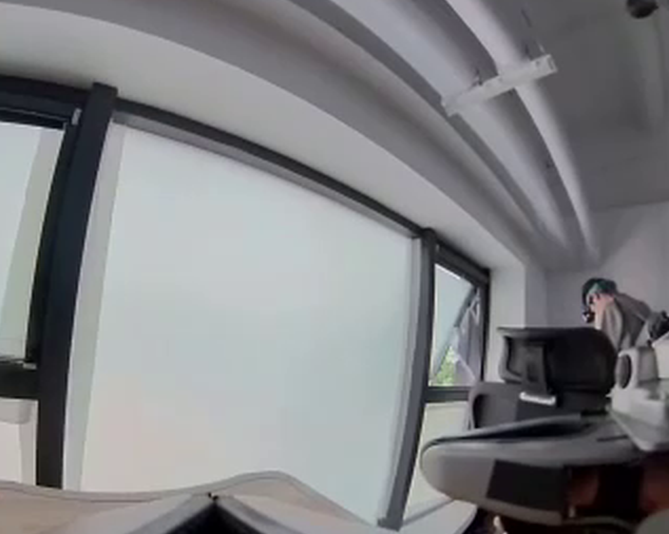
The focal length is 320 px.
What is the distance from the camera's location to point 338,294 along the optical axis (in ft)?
4.717

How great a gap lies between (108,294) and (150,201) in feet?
1.109

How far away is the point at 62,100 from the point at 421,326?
1.841 metres

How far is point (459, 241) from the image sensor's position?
6.782 feet

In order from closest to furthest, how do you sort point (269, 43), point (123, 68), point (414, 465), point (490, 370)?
point (123, 68), point (269, 43), point (414, 465), point (490, 370)

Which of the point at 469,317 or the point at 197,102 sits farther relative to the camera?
the point at 469,317

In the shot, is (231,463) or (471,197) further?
(471,197)

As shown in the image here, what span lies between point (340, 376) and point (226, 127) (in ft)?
3.604

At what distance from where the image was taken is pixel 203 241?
3.359ft

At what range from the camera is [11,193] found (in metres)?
0.603

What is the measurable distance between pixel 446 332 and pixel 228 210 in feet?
5.684

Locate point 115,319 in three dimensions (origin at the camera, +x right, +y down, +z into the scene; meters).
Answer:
(-0.627, 0.136, 0.768)

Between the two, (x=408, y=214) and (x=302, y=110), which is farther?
(x=408, y=214)

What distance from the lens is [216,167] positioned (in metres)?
1.113

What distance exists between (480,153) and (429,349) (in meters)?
1.000

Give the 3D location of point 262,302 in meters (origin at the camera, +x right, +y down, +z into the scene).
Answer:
(-0.255, 0.127, 1.149)

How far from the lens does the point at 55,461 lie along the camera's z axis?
0.492 m

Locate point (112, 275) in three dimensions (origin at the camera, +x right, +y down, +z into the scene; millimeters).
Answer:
(-638, 0, 789)

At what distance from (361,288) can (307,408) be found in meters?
0.613

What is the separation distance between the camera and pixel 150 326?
0.843 m

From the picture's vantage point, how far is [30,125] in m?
0.652

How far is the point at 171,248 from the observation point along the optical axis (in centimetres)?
93.9

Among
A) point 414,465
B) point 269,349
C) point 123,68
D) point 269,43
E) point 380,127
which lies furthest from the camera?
point 414,465
